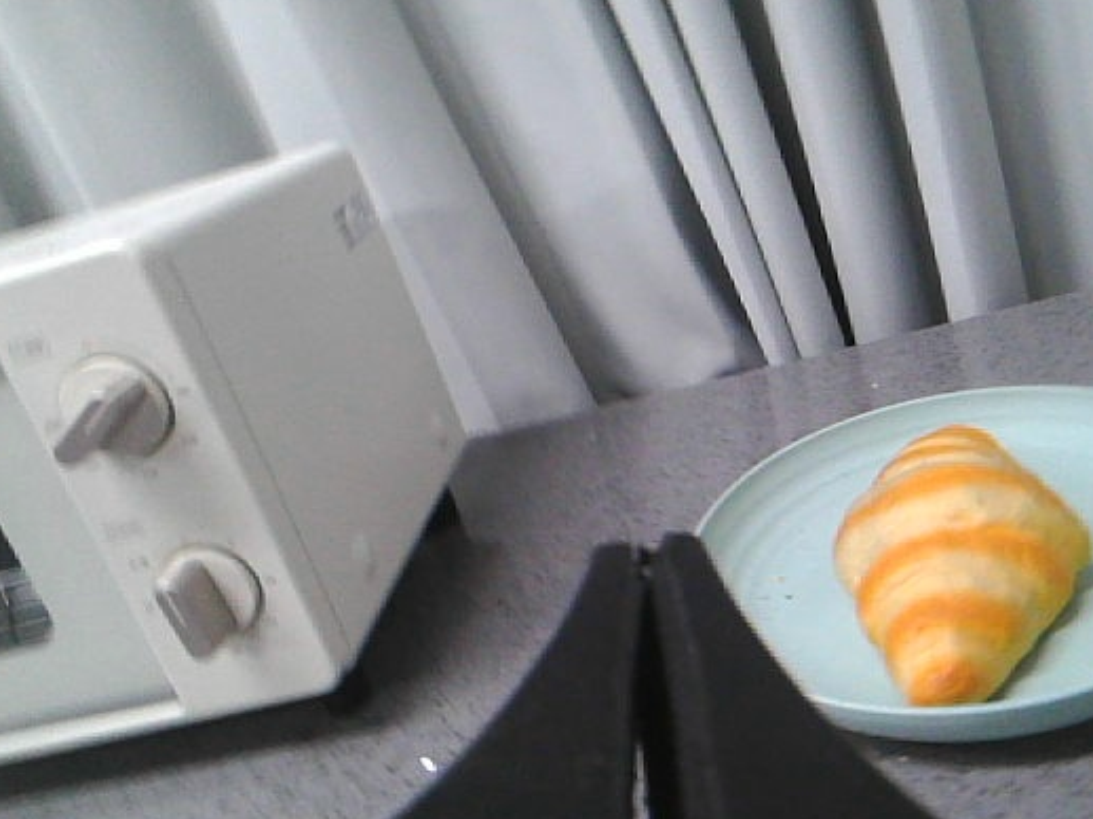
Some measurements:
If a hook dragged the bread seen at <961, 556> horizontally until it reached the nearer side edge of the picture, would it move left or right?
right

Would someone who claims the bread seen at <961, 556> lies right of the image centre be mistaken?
no

